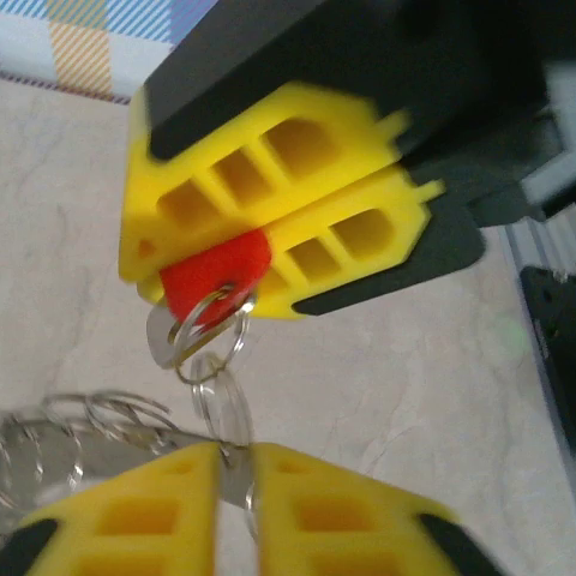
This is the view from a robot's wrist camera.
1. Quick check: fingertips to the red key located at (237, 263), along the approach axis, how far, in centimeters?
about 1.1 centimeters
